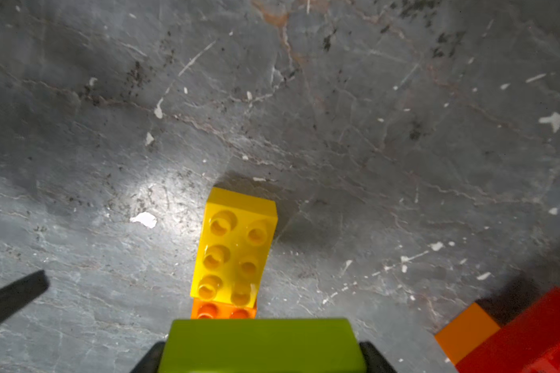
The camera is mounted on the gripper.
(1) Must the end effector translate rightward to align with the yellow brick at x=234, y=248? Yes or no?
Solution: No
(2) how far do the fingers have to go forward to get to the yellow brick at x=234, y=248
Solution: About 3.7 cm, forward only.
